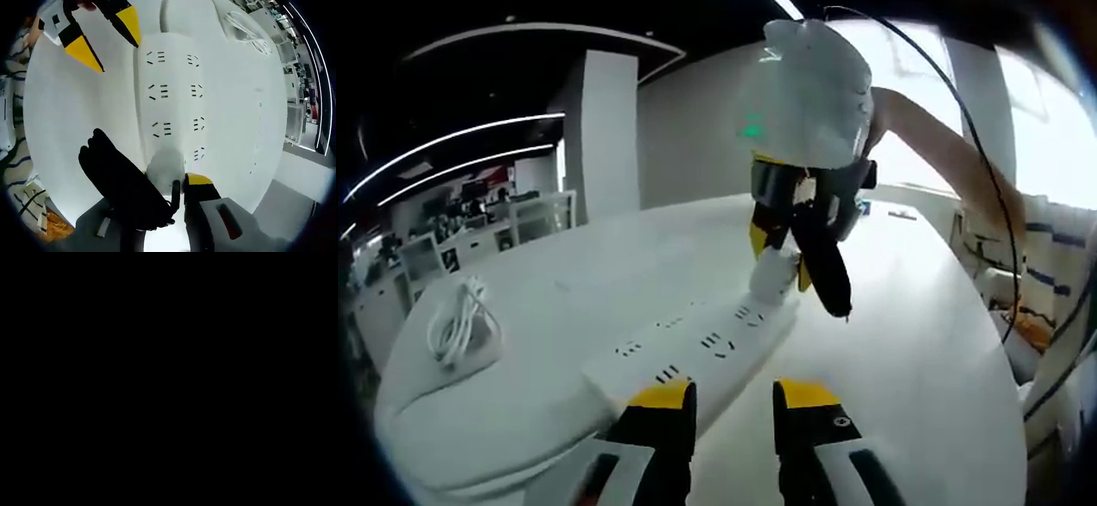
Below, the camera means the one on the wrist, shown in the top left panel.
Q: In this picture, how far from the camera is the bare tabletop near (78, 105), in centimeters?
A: The camera is 11.9 centimeters from the bare tabletop near (78, 105).
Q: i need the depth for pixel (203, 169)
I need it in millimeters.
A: Pixel (203, 169) sits about 197 millimeters away.
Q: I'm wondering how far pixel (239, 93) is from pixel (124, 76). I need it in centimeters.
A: Around 23.1 centimeters, point to point.
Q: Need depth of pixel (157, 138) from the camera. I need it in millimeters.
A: It's 130 millimeters away.
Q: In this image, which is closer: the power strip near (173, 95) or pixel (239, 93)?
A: I'd say the power strip near (173, 95).
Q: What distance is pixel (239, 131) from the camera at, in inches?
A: Depth: 8.5 inches.
